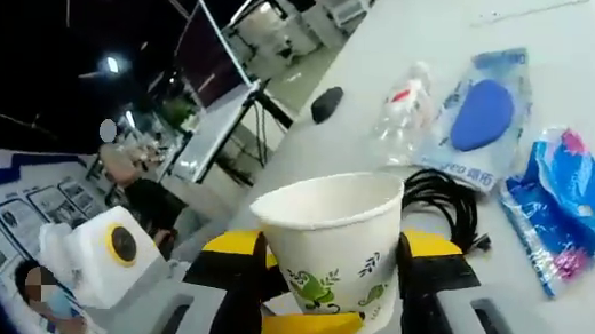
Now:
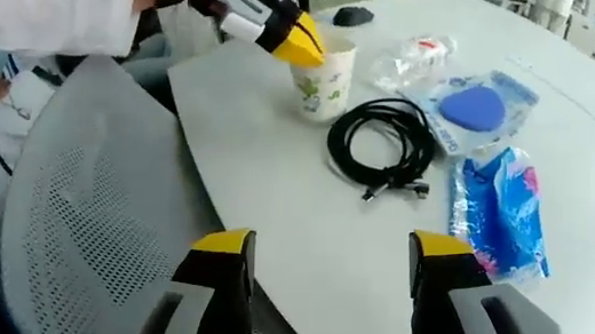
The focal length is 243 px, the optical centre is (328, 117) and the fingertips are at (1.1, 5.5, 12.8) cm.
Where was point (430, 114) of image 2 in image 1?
[450, 164]
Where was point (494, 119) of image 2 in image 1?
[505, 110]
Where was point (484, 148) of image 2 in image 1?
[515, 154]
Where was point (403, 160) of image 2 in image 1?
[453, 229]
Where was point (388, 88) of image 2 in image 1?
[400, 163]
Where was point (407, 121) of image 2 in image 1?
[438, 188]
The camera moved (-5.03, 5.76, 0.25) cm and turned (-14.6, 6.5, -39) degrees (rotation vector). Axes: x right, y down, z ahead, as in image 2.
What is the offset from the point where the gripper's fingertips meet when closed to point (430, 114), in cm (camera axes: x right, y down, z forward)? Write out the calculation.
In image 1: (450, 164)
Lens distortion: large, but it mostly cancels out here
Without the rotation = (450, 164) rotated by (14.6, -6.5, 39) degrees = (382, 157)
Shift in x = 382 - 430 = -48 px
Pixels from centre = 382 - 328 = 54 px
Depth = (focal length · move right - pixels from centre · move ahead) / shift = (243 · (-5.03) - 54 · 0.25) / (-48) = (-1222.29 - 13.5) / (-48) = -1235.79 / (-48) = 25.7 cm
Right of the camera ≈ 11.5 cm
Down from the camera ≈ -0.3 cm
Offset = (right, down, depth) - fingertips = (11.5, -0.3, 25.7) - (1.1, 5.5, 12.8) = (10.4, -5.8, 12.9) cm
Would the fingertips close on that exact spot? no
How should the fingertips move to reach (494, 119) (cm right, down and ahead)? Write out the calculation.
In image 1: (505, 110)
Lens distortion: too large to triangulate
Depth by eye ≈ 25.8 cm
Right of the camera ≈ 21.4 cm
Down from the camera ≈ 0.2 cm
Offset = (right, down, depth) - fingertips = (21.4, 0.2, 25.8) - (1.1, 5.5, 12.8) = (20.3, -5.3, 13.0) cm
Would the fingertips close on that exact spot? no
